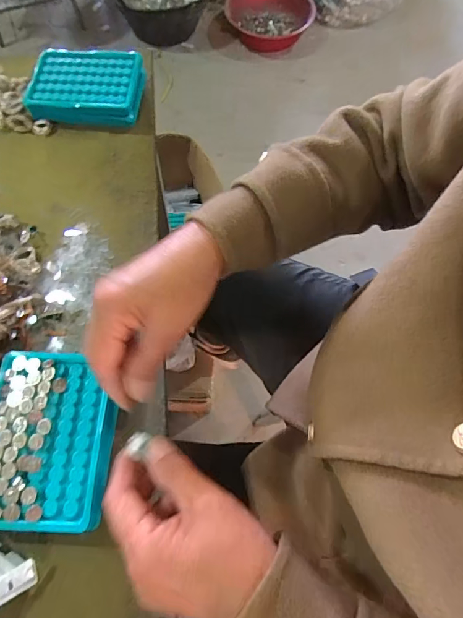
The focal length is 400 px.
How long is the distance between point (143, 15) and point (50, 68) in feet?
4.093

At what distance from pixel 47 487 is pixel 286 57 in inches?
68.70

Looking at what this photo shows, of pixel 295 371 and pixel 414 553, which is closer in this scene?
pixel 414 553

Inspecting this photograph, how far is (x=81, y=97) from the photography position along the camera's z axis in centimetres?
45.9

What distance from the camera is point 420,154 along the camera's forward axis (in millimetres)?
279

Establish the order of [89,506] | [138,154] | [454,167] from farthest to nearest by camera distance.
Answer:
[138,154]
[89,506]
[454,167]

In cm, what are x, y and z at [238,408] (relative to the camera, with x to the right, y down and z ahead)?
(1.5, 25.9, 108.4)

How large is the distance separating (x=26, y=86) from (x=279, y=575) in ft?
1.888

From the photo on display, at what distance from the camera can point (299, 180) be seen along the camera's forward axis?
283 mm

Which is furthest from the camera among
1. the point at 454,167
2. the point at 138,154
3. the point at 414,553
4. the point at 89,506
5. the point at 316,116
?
the point at 316,116

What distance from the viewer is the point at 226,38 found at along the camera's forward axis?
1597 millimetres

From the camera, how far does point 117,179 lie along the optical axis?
46.1 centimetres

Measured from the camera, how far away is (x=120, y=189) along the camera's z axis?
456mm

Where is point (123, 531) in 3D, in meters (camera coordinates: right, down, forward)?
(-0.064, 0.129, 0.243)

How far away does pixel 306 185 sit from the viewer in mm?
286

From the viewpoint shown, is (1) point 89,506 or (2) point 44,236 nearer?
(1) point 89,506

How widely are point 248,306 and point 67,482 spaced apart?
0.252 m

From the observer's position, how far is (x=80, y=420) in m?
0.330

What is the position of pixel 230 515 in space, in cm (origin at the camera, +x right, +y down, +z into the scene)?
(-0.1, 11.9, 24.2)

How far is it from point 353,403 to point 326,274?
0.288 m

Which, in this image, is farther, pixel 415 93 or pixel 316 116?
pixel 316 116

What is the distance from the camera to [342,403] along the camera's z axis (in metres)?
0.259

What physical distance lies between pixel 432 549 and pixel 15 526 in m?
0.272
